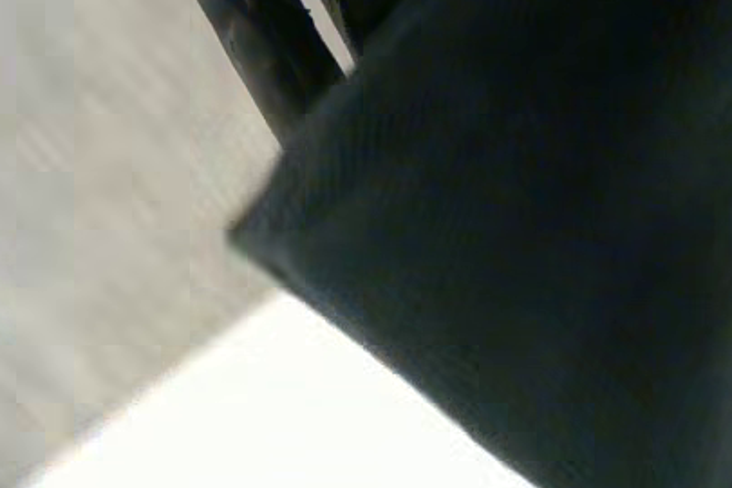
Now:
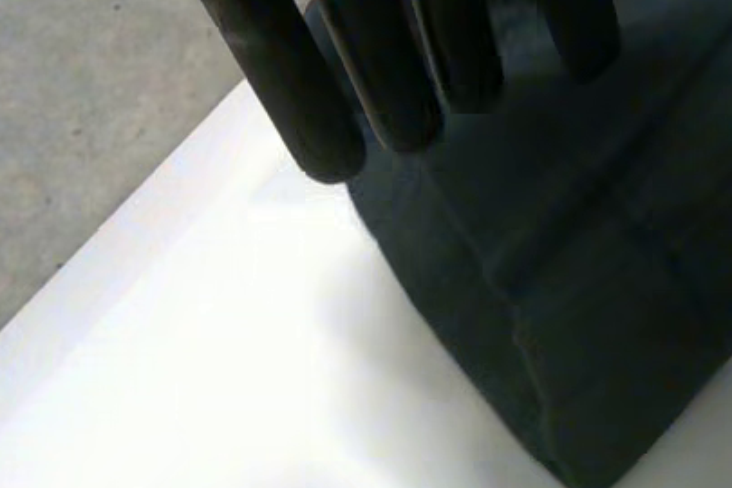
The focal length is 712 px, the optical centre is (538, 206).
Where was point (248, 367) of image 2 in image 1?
[412, 403]
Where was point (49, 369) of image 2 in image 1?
[290, 352]
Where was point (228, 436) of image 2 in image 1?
[393, 443]
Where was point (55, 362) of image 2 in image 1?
[294, 348]
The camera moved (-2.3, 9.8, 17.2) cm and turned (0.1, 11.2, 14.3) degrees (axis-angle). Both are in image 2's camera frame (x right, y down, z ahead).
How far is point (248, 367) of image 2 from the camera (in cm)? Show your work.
In image 1: (412, 403)
Lens distortion: small
Corrected for the turn = (412, 403) rotated by (-0.1, -11.2, -14.3) degrees = (320, 458)
Parallax in y = 458 - 367 = 91 px
Pixels from centre = 458 - 206 = 252 px
Depth = (focal length × move down - pixels from centre × move ahead) / parallax = (712 × 9.8 - 252 × 17.2) / 91 = (6977.6 - 4334.4) / 91 = 2643.2 / 91 = 29.0 cm
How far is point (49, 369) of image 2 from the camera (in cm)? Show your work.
In image 1: (290, 352)
Lens distortion: small
Corrected for the turn = (290, 352) rotated by (-0.1, -11.2, -14.3) degrees = (172, 446)
Parallax in x = 172 - 49 = 123 px
Pixels from centre = 172 - 538 = -366 px
Depth = (focal length × move right - pixels from centre × move ahead) / parallax = (712 × (-2.3) - (-366) × 17.2) / 123 = (-1637.6 - (-6295.2)) / 123 = 4657.6 / 123 = 37.9 cm
